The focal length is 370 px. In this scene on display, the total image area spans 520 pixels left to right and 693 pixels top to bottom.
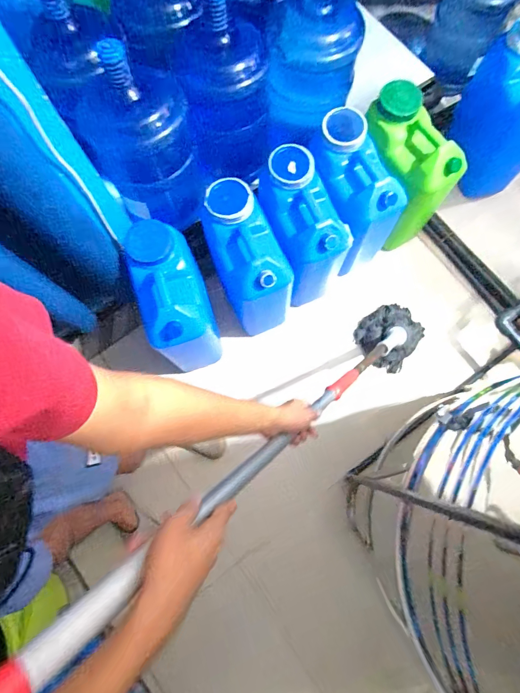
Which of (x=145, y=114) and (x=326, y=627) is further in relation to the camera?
(x=326, y=627)

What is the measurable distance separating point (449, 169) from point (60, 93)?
37.97 inches

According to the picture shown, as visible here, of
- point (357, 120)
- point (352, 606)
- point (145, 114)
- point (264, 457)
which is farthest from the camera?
point (352, 606)

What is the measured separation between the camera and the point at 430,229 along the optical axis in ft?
4.285

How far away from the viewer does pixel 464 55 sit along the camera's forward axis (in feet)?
4.126

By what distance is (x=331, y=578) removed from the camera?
3.776ft

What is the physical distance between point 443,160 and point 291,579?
4.333 ft

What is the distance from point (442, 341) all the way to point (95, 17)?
1.345m

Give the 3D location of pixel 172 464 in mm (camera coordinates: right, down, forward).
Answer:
(-284, 385, 1216)

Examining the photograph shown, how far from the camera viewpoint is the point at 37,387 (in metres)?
0.233

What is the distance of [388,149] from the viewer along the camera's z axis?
1.040 m

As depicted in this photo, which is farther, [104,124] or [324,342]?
[324,342]

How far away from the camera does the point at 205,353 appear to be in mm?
1117

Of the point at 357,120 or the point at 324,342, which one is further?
the point at 324,342

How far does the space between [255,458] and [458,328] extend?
3.397 feet

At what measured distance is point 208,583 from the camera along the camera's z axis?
4.145 ft

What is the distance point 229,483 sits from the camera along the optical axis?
0.447 m

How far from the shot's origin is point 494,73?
1132mm

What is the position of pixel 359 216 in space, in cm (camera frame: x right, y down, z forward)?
(26.8, -35.1, 101.1)

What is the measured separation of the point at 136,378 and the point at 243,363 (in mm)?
929

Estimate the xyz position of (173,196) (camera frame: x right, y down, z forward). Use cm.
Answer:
(-22.6, -39.3, 99.1)

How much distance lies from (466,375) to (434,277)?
35.0cm

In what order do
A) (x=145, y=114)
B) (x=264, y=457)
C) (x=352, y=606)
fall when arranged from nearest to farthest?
(x=264, y=457), (x=145, y=114), (x=352, y=606)
